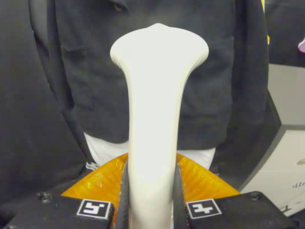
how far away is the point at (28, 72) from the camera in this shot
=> Maybe 77.6 cm.
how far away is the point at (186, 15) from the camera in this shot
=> Maybe 23.5 cm.
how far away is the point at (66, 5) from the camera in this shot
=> Maybe 27.0 cm.
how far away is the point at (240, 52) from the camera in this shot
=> Maybe 27.0 cm.
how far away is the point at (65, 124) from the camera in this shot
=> Maybe 111.3 cm.
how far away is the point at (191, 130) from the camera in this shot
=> Maybe 33.2 cm.
